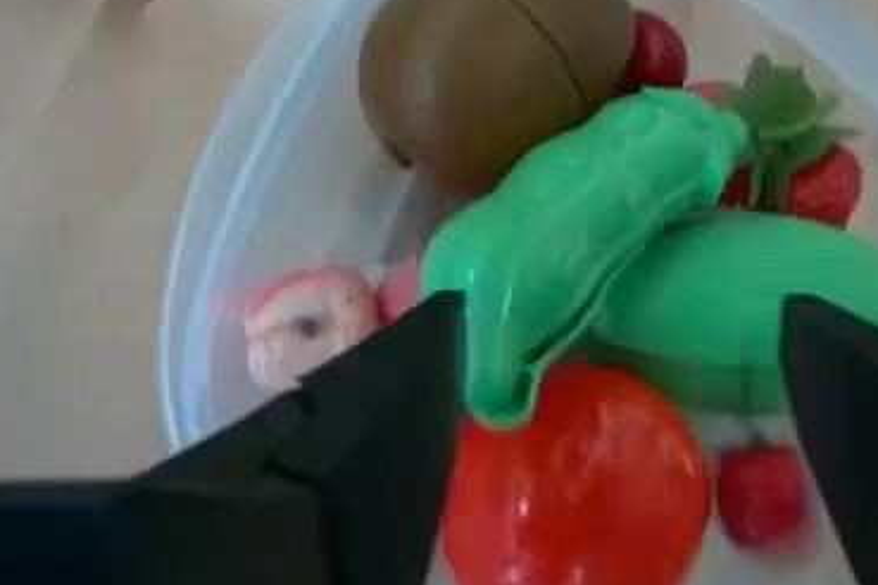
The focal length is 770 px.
> Need the left-right offset of the tupperware at x=265, y=162 wrt the fingertips. (in inches) Positive means right.
-3.0
> How far do the arm's fingertips sit from the produce at x=574, y=219 (inches)?
1.0
> How far do you have to raise or lower the gripper, in its own frame, to point straight at the tupperware at x=265, y=162 (inches)? Positive means up.
+0.1
> What is the forward (approach-axis) distance from the jaw tips to the tupperware at x=265, y=162 (inches)?
2.7
